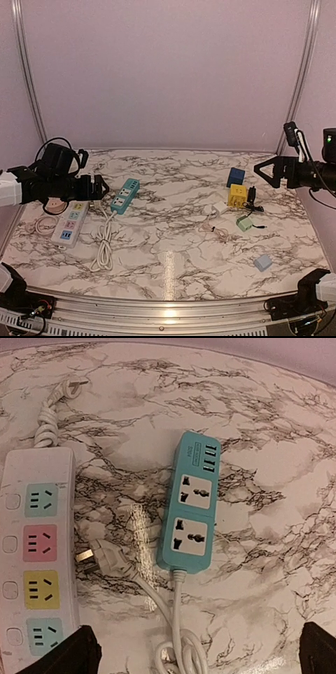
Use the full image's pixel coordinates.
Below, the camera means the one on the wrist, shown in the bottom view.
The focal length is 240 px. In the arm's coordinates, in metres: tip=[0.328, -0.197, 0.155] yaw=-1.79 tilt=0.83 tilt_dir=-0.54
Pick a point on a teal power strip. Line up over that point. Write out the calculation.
Teal power strip: at (188, 507)
Going straight down, the gripper lands at: (150, 617)
Error right in the image: about 0.031 m
Error up in the image: about 0.109 m
Image right, in the arm's axes = (cos(yaw), sin(yaw)) = (cos(-1.79), sin(-1.79)) = (-0.217, -0.976)
Image up, in the arm's axes = (-sin(yaw), cos(yaw)) = (0.976, -0.217)
Move = error right * image right + error up * image up = 0.031 * (-0.217, -0.976) + 0.109 * (0.976, -0.217) = (0.100, -0.054) m
Goal = tip + move = (0.328, -0.197) + (0.100, -0.054) = (0.428, -0.251) m
Distance to move = sqrt(0.100^2 + (-0.054)^2) = 0.114 m
Already lined up (within 0.02 m)? 0.114 >= 0.02, so no
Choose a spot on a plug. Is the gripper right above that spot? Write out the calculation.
Plug: at (102, 557)
Going straight down, the gripper lands at: (150, 617)
Error right in the image: about -0.051 m
Error up in the image: about 0.057 m
Image right, in the arm's axes = (cos(yaw), sin(yaw)) = (cos(-1.79), sin(-1.79)) = (-0.217, -0.976)
Image up, in the arm's axes = (-sin(yaw), cos(yaw)) = (0.976, -0.217)
Move = error right * image right + error up * image up = -0.051 * (-0.217, -0.976) + 0.057 * (0.976, -0.217) = (0.067, 0.037) m
Goal = tip + move = (0.328, -0.197) + (0.067, 0.037) = (0.395, -0.160) m
Distance to move = sqrt(0.067^2 + 0.037^2) = 0.077 m
Lined up (within 0.02 m)? 0.077 >= 0.02, so no
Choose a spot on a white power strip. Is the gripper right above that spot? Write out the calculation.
White power strip: at (37, 554)
Going straight down, the gripper lands at: (150, 617)
Error right in the image: about -0.110 m
Error up in the image: about 0.049 m
Image right, in the arm's axes = (cos(yaw), sin(yaw)) = (cos(-1.79), sin(-1.79)) = (-0.217, -0.976)
Image up, in the arm's axes = (-sin(yaw), cos(yaw)) = (0.976, -0.217)
Move = error right * image right + error up * image up = -0.110 * (-0.217, -0.976) + 0.049 * (0.976, -0.217) = (0.072, 0.097) m
Goal = tip + move = (0.328, -0.197) + (0.072, 0.097) = (0.400, -0.100) m
Distance to move = sqrt(0.072^2 + 0.097^2) = 0.121 m
Lined up (within 0.02 m)? 0.121 >= 0.02, so no
